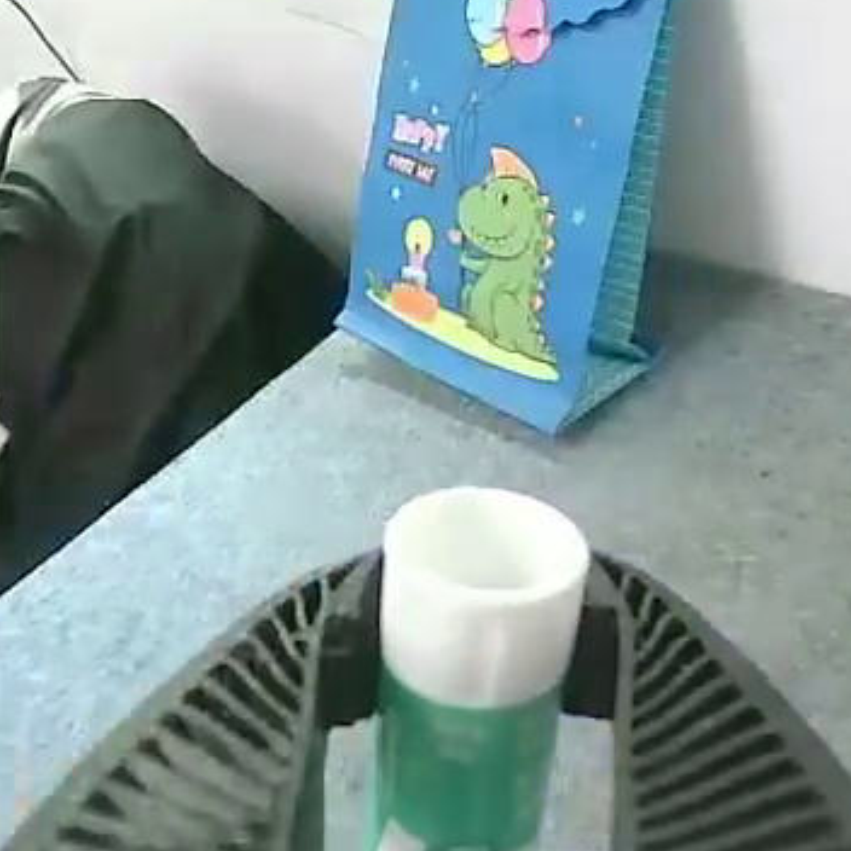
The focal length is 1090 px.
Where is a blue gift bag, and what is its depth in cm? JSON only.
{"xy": [533, 129], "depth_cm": 54.5}
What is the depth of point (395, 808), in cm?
12.2
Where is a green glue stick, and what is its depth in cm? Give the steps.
Position in the image: (465, 733)
Endpoints: (378, 715), (556, 727)
Size in the image = sqrt((556 - 378)^2 + (727 - 715)^2) = 178 px
Actual size ≈ 1.9 cm
Depth = focal length * actual size / size in the image = 1090 * 1.9 / 178 = 11.6 cm
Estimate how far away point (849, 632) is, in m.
0.408
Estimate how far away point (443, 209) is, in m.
0.594
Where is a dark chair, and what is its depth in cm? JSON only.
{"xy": [56, 271], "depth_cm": 75.9}
